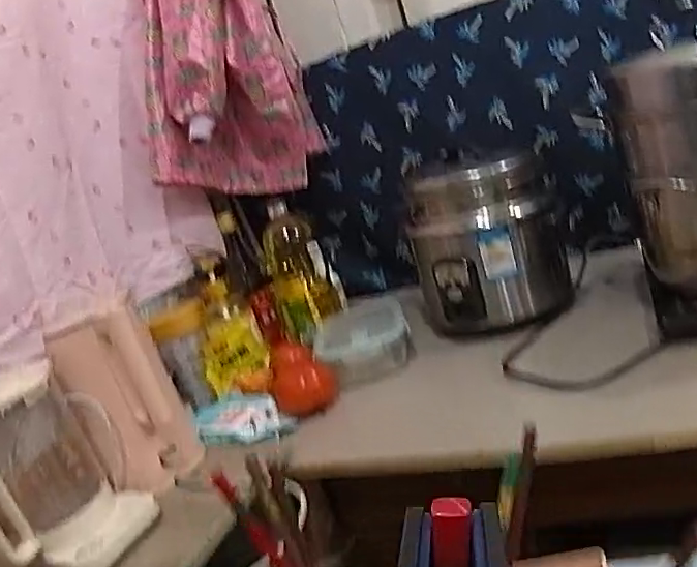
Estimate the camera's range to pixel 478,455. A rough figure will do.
677 mm
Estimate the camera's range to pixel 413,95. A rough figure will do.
1178 mm
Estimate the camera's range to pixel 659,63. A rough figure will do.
676 mm
